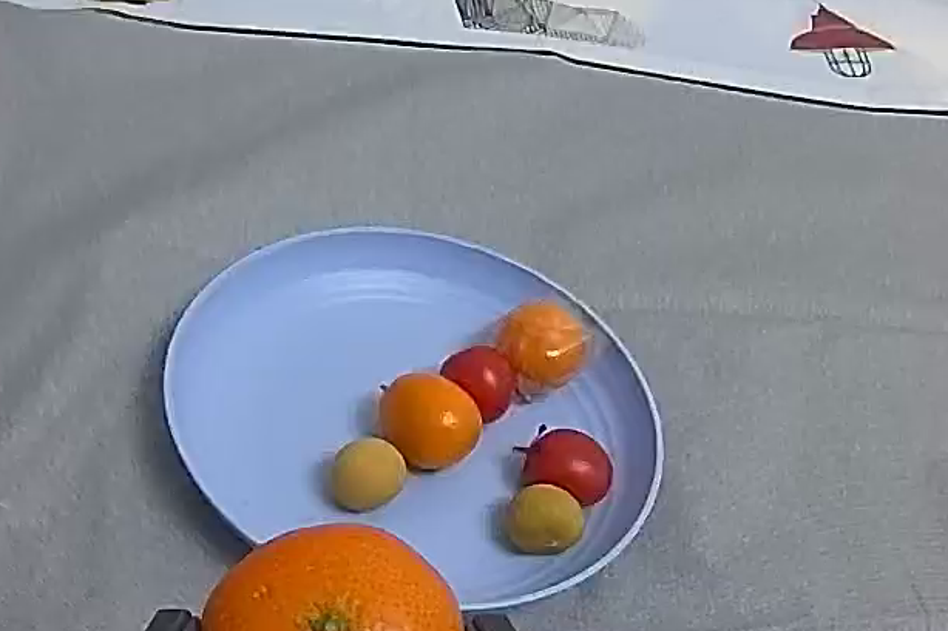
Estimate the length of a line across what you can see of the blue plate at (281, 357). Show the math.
Physical size ≈ 19.9 cm
Edges: (173, 333), (659, 486)
Size in the image = √((659 - 173)² + (486 - 333)²) = 510 px
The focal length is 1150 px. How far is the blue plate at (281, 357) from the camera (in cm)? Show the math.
Depth = focal length · physical size / size in the image = 1150 · 19.9 / 510 = 44.9 cm
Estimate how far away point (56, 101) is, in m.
0.580
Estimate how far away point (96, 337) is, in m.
0.464
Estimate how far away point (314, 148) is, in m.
0.575
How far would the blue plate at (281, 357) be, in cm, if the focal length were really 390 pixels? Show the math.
Depth = focal length · physical size / size in the image = 390 · 19.9 / 510 = 15.2 cm
